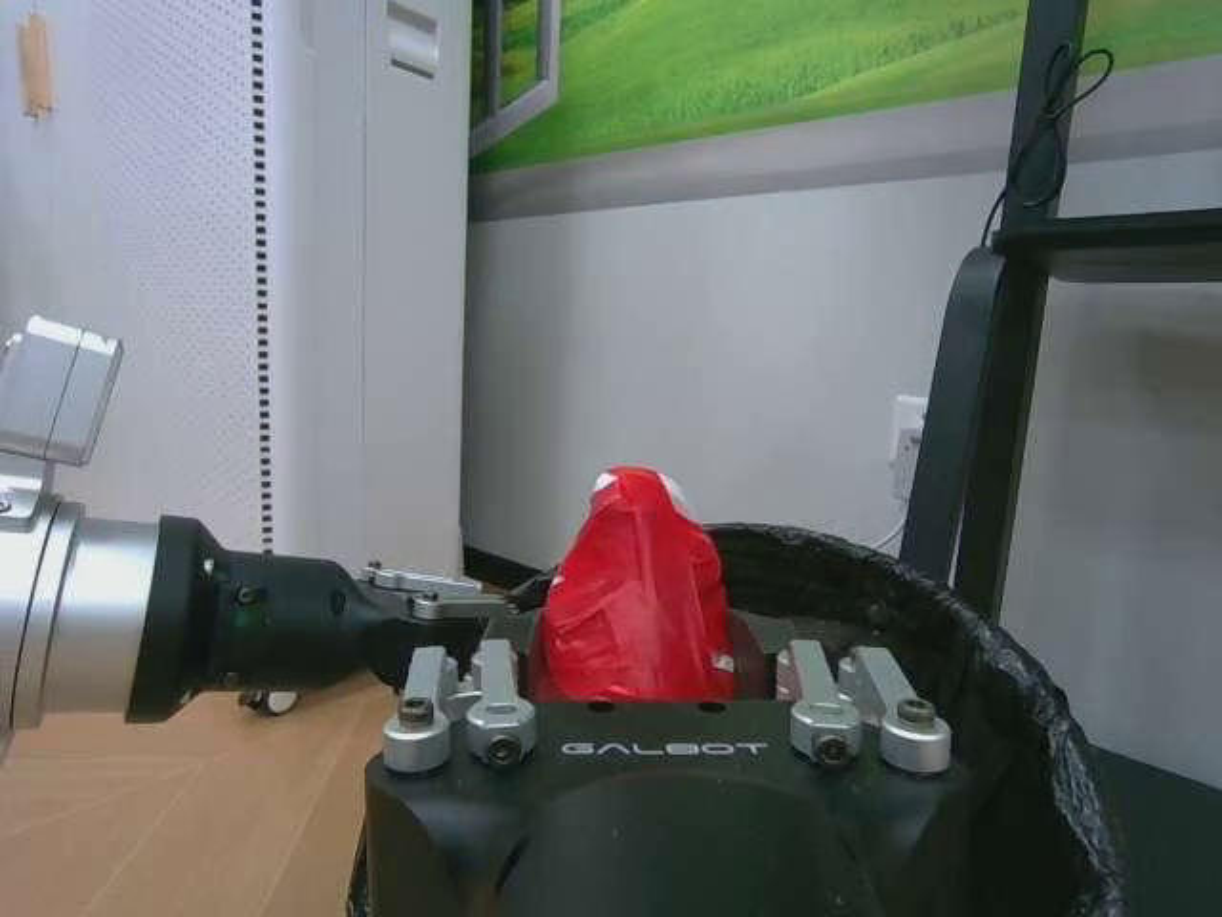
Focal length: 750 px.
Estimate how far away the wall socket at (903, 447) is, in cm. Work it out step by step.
Real span: about 12.3 cm
Endpoints: (895, 495), (912, 396)
Span in pixels = sqrt((912 - 895)^2 + (495 - 396)^2) = 100 px
Distance from the camera = focal length * real span / span in pixels = 750 * 12.3 / 100 = 92.2 cm
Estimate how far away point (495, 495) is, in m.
1.45
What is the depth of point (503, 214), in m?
1.35
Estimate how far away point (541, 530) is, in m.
1.37
